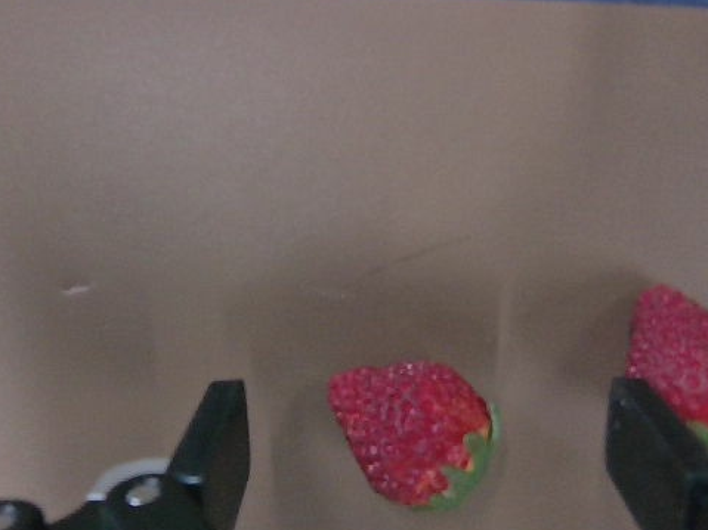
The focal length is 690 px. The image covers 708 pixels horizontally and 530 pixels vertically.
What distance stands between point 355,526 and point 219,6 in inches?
5.12

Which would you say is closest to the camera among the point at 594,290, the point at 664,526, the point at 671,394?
the point at 664,526

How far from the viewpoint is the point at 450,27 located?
142 mm

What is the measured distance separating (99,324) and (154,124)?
4.9 centimetres

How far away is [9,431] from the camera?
0.572ft

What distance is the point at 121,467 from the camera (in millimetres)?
166

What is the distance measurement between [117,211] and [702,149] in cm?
13.0

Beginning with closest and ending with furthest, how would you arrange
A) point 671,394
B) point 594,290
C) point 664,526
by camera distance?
point 664,526
point 671,394
point 594,290

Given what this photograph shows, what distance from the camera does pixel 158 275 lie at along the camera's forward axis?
0.527 ft

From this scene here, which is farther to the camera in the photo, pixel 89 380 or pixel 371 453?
pixel 89 380

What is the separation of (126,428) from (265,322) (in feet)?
0.15

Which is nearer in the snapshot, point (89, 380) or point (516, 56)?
point (516, 56)

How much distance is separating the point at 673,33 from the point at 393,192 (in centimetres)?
6.8

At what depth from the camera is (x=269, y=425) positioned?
172mm

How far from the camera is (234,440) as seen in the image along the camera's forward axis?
0.14m

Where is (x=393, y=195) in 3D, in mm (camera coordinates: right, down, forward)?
(9, -16, 154)

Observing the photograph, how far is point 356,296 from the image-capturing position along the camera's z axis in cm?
16.1

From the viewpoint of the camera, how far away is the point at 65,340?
0.546 ft

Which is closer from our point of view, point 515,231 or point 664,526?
point 664,526

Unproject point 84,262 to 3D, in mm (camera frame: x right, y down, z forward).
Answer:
(-61, -1, 160)

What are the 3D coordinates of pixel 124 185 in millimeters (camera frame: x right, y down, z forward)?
(-51, -18, 154)

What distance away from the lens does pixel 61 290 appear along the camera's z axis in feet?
0.53

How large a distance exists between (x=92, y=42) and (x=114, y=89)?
10 mm
